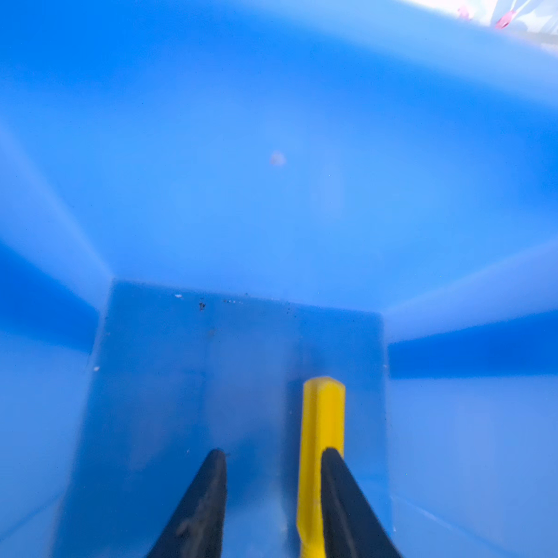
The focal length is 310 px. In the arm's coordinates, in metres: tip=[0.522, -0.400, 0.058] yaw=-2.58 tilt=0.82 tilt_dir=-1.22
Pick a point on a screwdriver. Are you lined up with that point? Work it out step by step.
Screwdriver: pixel (321, 415)
Going straight down, the gripper lands at: (252, 449)
Error right in the picture ≈ 0.023 m
Error up in the picture ≈ 0.013 m
Picture right, in the arm's axes = (cos(yaw), sin(yaw)) = (cos(-2.58), sin(-2.58)) = (-0.846, -0.533)
Picture up, in the arm's axes = (-sin(yaw), cos(yaw)) = (0.533, -0.846)
Move = error right · picture right + error up · picture up = 0.023 · (-0.846, -0.533) + 0.013 · (0.533, -0.846) = (-0.013, -0.023) m
Goal = tip + move = (0.522, -0.400) + (-0.013, -0.023) = (0.509, -0.423) m
Distance to move = √((-0.013)² + (-0.023)²) = 0.026 m
Lined up (within 0.02 m)? 0.026 ≥ 0.02, so no
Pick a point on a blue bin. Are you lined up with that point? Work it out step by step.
Blue bin: pixel (269, 144)
Going straight down, the gripper lands at: (252, 449)
Error right in the picture ≈ -0.013 m, after correcting for the viewing angle (in raw pixels, the point is right of the landing spot)
Error up in the picture ≈ 0.059 m
Picture right, in the arm's axes = (cos(yaw), sin(yaw)) = (cos(-2.58), sin(-2.58)) = (-0.846, -0.533)
Picture up, in the arm's axes = (-sin(yaw), cos(yaw)) = (0.533, -0.846)
Move = error right · picture right + error up · picture up = -0.013 · (-0.846, -0.533) + 0.059 · (0.533, -0.846) = (0.042, -0.043) m
Goal = tip + move = (0.522, -0.400) + (0.042, -0.043) = (0.564, -0.443) m
Distance to move = √(0.042² + (-0.043)²) = 0.060 m
Lined up (within 0.02 m)? 0.060 ≥ 0.02, so no
